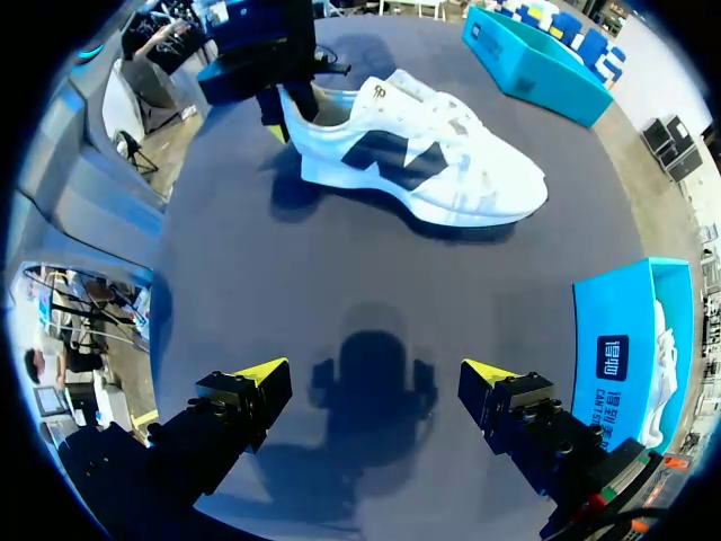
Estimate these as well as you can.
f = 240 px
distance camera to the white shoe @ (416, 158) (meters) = 0.203
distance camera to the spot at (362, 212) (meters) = 0.273
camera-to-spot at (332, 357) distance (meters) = 0.239
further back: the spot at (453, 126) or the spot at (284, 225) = spot at (284, 225)
